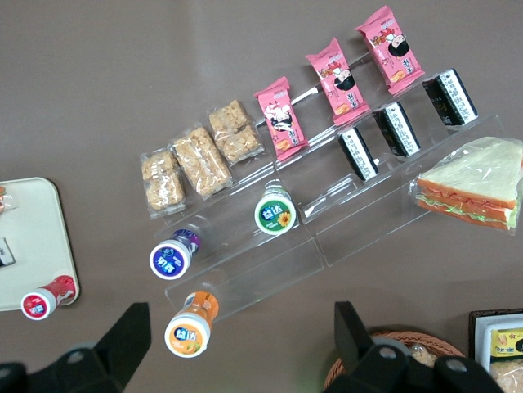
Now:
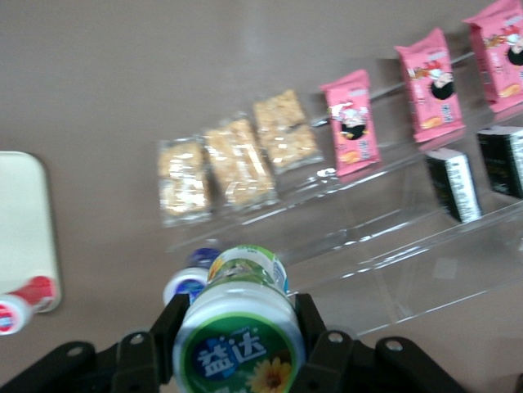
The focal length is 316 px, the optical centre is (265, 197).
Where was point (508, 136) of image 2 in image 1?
[384, 110]
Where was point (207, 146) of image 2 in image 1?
[177, 153]
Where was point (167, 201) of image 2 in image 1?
[151, 199]
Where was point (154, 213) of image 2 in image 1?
[144, 213]
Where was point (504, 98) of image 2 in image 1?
[395, 82]
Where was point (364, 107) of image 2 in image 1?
[287, 105]
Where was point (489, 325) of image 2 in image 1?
[435, 273]
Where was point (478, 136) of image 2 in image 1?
[373, 113]
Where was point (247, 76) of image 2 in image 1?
[202, 94]
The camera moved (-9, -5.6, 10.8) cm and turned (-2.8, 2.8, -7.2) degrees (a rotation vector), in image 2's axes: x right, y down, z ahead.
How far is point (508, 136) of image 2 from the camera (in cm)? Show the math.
In image 1: (384, 110)
Lens distortion: small
Corrected for the turn = (384, 110) rotated by (2.8, -2.8, 7.2) degrees = (379, 110)
Disparity in x = 379 - 508 = -129 px
Pixels from centre = 379 - 265 = 114 px
Depth = (focal length * move right - pixels from centre * move ahead) / disparity = (316 * (-9) - 114 * 10.8) / (-129) = (-2844 - 1231.2) / (-129) = -4075.2 / (-129) = 31.6 cm
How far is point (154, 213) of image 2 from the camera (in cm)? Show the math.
In image 1: (144, 213)
Lens distortion: small
Corrected for the turn = (144, 213) rotated by (2.8, -2.8, 7.2) degrees = (126, 181)
Disparity in y = 181 - 213 = -32 px
Pixels from centre = 181 - 197 = -16 px
Depth = (focal length * move down - pixels from centre * move ahead) / disparity = (316 * (-5.6) - (-16) * 10.8) / (-32) = (-1769.6 - (-172.8)) / (-32) = -1596.8 / (-32) = 49.9 cm
